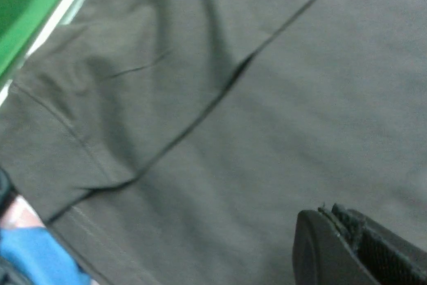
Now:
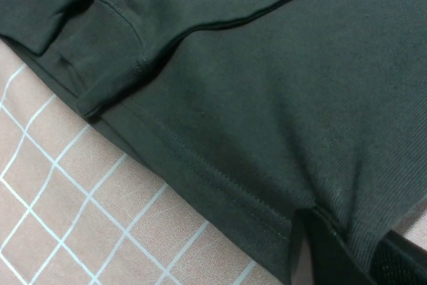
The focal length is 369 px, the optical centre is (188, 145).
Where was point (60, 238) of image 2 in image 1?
out of view
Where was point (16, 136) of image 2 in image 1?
out of view
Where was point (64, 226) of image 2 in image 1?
out of view
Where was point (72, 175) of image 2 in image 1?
out of view
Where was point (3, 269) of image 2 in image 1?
out of view
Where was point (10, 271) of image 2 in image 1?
out of view
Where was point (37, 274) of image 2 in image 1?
out of view
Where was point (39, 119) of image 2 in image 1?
out of view
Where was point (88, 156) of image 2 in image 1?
out of view
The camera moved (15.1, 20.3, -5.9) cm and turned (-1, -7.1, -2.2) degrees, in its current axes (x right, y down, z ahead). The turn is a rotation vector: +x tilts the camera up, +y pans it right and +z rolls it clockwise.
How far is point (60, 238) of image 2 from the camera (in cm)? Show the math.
Match in image 1: out of view, so can't triangulate
Depth by eye ≈ 29.2 cm
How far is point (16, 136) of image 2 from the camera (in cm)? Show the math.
Match in image 1: out of view, so can't triangulate
Depth by eye ≈ 31.1 cm
